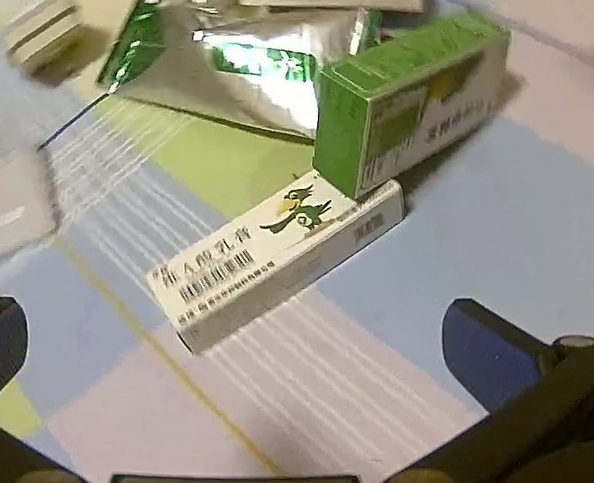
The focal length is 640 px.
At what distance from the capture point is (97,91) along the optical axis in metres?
0.439

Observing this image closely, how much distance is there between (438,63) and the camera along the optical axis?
0.285m

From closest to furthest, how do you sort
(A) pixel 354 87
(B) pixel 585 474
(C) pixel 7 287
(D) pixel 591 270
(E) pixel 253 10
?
(B) pixel 585 474
(A) pixel 354 87
(D) pixel 591 270
(C) pixel 7 287
(E) pixel 253 10

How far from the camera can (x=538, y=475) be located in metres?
0.064

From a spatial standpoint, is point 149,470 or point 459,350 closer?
point 459,350

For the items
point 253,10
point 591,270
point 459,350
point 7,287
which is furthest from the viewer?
point 253,10

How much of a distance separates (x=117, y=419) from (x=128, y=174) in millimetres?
160

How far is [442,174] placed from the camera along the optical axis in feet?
1.128

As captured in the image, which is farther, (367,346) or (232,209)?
(232,209)

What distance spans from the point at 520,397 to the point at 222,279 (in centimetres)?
23.3

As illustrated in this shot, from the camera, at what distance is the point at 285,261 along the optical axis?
0.997ft

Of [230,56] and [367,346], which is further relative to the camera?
[230,56]

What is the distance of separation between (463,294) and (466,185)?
0.212 feet

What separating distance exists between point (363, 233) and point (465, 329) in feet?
0.655

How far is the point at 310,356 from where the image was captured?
1.001 ft

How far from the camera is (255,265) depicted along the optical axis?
1.002 ft

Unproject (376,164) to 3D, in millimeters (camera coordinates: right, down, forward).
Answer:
(38, -36, 301)

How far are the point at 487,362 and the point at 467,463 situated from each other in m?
0.048

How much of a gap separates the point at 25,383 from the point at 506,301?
25.2cm

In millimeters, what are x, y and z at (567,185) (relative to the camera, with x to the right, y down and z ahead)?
(147, -26, 325)

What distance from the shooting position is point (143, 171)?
389 millimetres

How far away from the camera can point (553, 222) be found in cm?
31.6

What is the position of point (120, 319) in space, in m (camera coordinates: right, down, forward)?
(-0.094, 0.043, 0.332)
